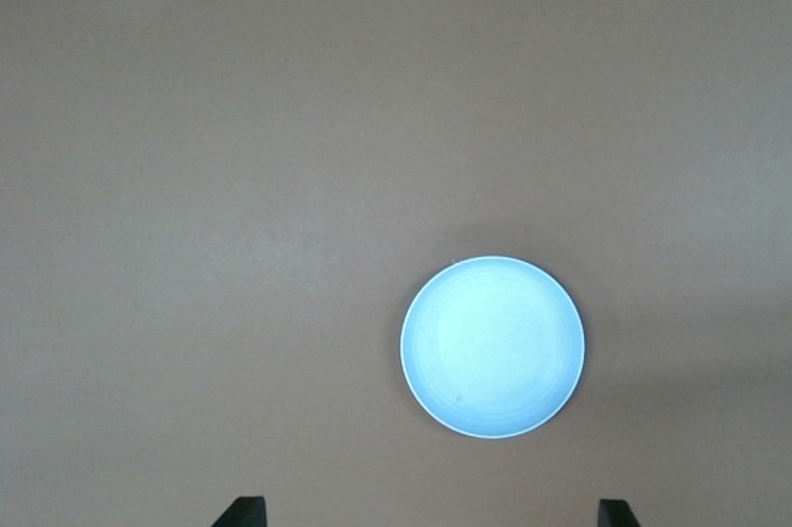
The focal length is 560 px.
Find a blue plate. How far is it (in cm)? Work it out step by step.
Location: (492, 347)
Edges: (399, 347), (584, 347)
Size in the image = 584 - 399 = 185 px
Physical size ≈ 20.2 cm
Depth = focal length × physical size / size in the image = 560 × 20.2 / 185 = 61.1 cm
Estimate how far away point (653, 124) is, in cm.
61.2
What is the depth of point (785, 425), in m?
0.64
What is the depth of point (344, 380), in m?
0.64
